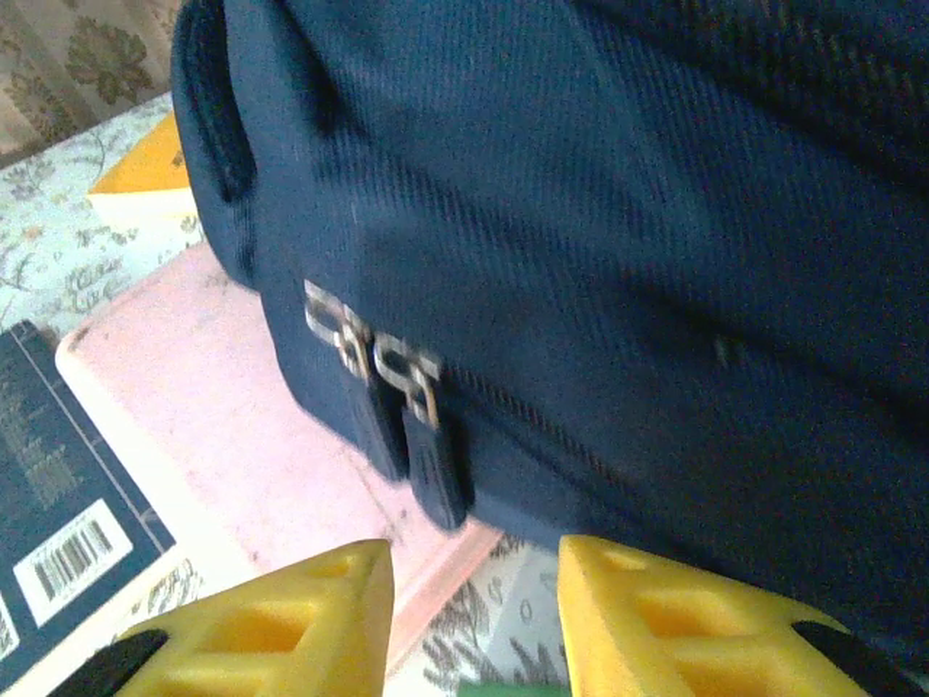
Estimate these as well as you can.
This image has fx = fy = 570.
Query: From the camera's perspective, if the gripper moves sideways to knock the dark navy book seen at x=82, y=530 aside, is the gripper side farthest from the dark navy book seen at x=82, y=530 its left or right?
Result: Right.
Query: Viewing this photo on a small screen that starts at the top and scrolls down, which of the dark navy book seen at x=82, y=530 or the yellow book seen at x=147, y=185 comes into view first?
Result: The yellow book.
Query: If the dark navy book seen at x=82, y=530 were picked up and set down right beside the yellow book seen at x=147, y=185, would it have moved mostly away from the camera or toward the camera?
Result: Away from the camera.
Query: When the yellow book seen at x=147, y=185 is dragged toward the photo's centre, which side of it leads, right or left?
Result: Right.
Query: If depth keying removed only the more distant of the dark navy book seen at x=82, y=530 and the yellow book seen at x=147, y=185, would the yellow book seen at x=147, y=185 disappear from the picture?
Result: Yes.
